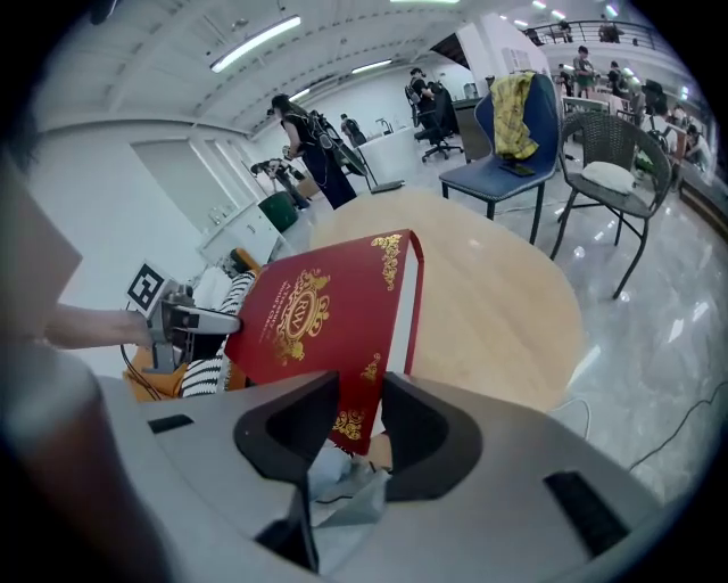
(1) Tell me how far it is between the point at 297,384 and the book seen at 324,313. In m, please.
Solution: 0.065 metres
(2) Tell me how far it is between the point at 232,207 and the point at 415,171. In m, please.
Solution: 2.692 metres
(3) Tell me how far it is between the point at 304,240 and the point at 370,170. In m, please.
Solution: 1.340 metres
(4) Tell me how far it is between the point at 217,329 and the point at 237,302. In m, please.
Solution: 0.986 metres
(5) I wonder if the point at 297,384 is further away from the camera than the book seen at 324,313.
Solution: no
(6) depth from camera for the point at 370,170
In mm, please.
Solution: 2107 millimetres
